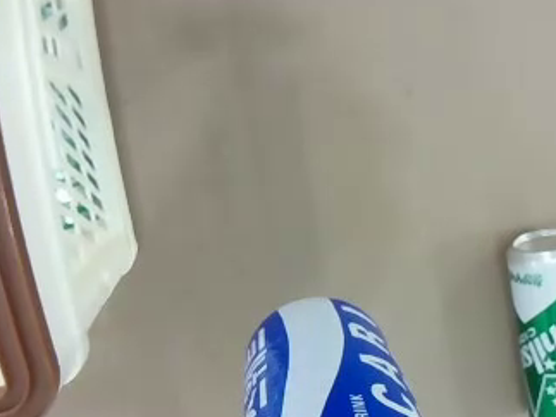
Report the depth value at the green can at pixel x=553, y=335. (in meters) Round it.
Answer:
Approximately 0.35 meters.
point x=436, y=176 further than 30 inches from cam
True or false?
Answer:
false
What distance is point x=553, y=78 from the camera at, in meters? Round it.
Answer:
Somewhere near 0.38 meters.
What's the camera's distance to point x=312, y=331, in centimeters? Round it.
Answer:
The depth is 18 centimeters.
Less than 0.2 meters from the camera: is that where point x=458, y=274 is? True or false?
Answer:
false
